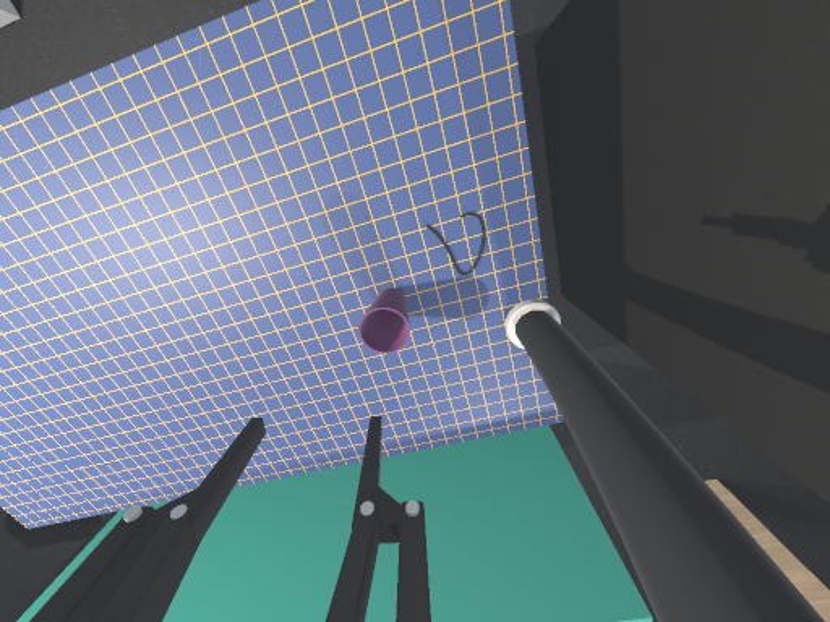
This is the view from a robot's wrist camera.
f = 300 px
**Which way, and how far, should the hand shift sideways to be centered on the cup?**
3 mm right.

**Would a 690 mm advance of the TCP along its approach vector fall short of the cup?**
No.

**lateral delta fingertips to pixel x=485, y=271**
169 mm right.

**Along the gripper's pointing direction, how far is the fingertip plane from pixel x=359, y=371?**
About 373 mm.

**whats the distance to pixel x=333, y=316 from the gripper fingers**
About 396 mm.

